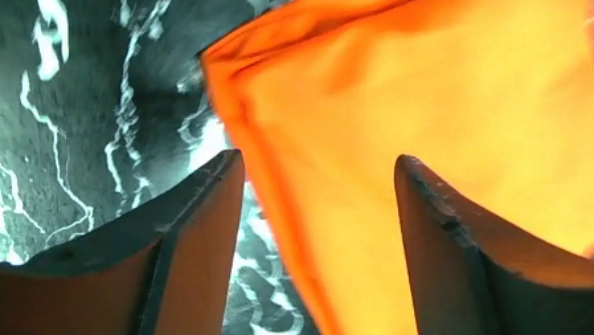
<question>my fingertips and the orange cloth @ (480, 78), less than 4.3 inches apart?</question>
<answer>no</answer>
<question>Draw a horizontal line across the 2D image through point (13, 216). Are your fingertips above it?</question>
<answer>yes</answer>
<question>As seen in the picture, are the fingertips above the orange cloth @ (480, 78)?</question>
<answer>no</answer>
